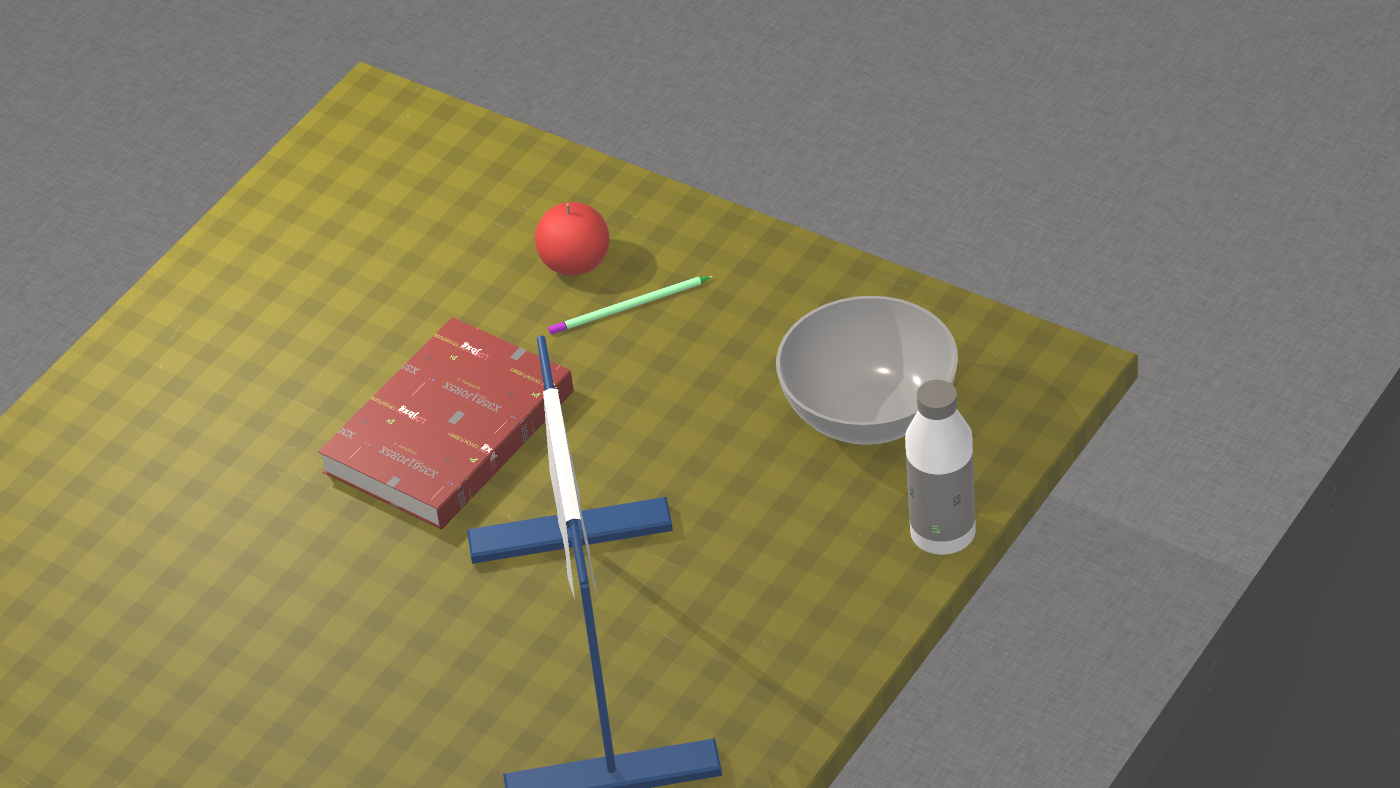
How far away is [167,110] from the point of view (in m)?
4.45

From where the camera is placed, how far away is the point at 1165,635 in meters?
3.77

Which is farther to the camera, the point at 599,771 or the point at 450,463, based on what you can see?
the point at 450,463

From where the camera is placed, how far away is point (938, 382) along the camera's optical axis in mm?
2869

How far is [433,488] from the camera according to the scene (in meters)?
3.01

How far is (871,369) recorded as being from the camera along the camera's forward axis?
3090 mm

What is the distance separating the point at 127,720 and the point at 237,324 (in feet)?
1.41

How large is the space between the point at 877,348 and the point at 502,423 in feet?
1.02

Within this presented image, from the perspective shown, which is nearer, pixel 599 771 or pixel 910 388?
pixel 599 771

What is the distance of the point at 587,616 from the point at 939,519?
36.2 cm

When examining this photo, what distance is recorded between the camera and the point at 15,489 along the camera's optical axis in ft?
10.10

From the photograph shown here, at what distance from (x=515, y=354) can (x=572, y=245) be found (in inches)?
4.56

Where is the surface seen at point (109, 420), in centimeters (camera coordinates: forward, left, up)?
(312.5, 48.6, -2.2)

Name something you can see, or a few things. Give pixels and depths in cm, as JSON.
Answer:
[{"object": "book", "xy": [444, 423], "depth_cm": 305.9}, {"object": "bowl", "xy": [863, 366], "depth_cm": 309.1}]

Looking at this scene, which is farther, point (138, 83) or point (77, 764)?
point (138, 83)

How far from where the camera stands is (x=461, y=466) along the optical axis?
3.02m

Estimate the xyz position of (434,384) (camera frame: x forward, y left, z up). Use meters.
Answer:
(3.091, 0.216, 0.008)

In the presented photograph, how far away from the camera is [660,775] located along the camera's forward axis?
2.80m
